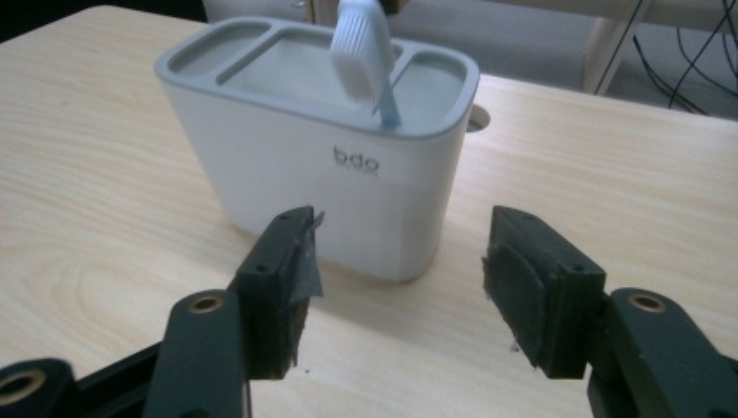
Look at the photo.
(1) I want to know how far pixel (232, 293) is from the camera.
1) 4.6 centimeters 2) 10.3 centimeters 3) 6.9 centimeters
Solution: 3
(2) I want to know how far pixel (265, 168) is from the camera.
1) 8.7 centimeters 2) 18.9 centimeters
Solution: 2
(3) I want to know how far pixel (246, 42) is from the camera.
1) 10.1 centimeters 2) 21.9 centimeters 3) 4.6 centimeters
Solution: 2
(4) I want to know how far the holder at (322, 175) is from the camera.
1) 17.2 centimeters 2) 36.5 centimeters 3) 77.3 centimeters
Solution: 1
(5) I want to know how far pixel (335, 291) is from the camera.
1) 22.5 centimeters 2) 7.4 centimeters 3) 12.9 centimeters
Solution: 1
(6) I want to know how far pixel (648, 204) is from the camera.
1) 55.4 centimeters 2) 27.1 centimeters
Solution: 2
